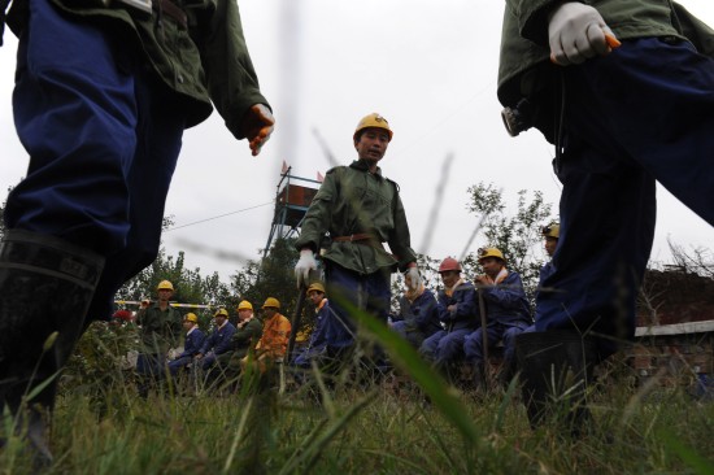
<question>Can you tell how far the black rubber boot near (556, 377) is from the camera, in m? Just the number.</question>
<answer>3.50</answer>
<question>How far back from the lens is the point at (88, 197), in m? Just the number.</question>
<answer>3.07</answer>
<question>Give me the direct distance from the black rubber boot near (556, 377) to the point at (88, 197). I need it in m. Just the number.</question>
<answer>1.73</answer>
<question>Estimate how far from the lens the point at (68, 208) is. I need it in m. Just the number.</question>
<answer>3.02</answer>
